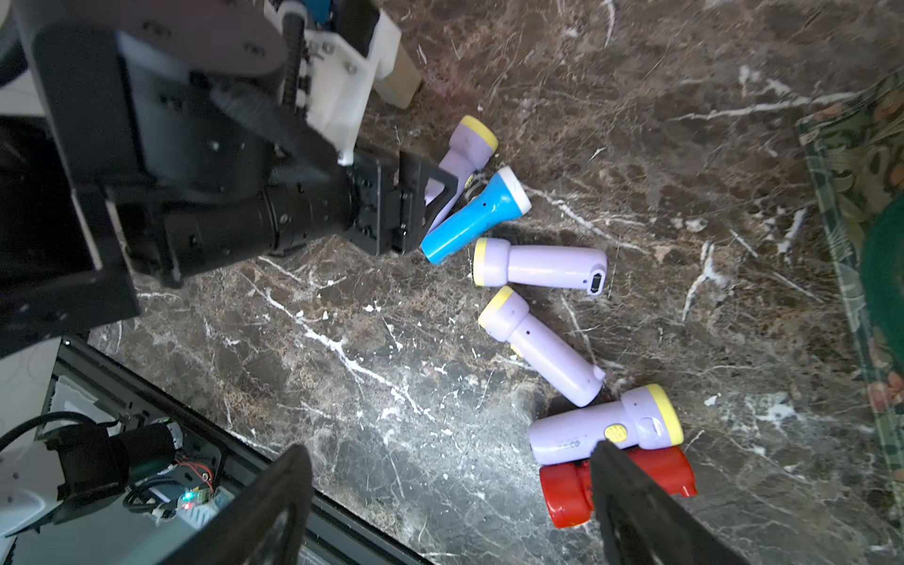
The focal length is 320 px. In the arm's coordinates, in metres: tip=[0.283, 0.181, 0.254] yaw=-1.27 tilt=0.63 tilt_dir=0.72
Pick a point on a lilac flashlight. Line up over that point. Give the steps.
Lilac flashlight: at (506, 320)
Spot straight below the gripper: (520, 359)
Error right in the image ≈ -0.008 m
Error up in the image ≈ 0.037 m
Image right, in the arm's axes = (cos(yaw), sin(yaw)) = (cos(-1.27), sin(-1.27)) = (0.296, -0.955)
Image up, in the arm's axes = (-sin(yaw), cos(yaw)) = (0.955, 0.296)
Move = error right * image right + error up * image up = -0.008 * (0.296, -0.955) + 0.037 * (0.955, 0.296) = (0.033, 0.019) m
Goal = tip + move = (0.283, 0.181) + (0.033, 0.019) = (0.316, 0.200) m
Distance to move = sqrt(0.033^2 + 0.019^2) = 0.038 m
Lined up to begin with (within 0.02 m)? 0.038 >= 0.02, so no
